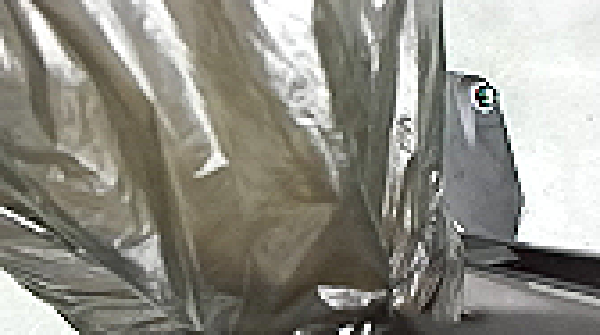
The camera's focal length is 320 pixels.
The spot at (541, 33) sits 43.3 inches from the camera.
The distance separating the spot at (491, 48) and the spot at (541, 33) is roughly 9.3 inches.
Seen from the camera, the spot at (551, 33) lies at a depth of 43.9 inches.
The spot at (480, 33) and the spot at (533, 26) are 9.4 inches apart.
Measured from the camera, the spot at (530, 115) is 41.7 inches away.
Measured point to point, the spot at (530, 115) and the spot at (551, 33) are 12.6 inches apart.
The distance between the lens and the spot at (533, 26) is 43.0 inches.
Seen from the camera, the spot at (480, 33) lies at a depth of 40.2 inches.
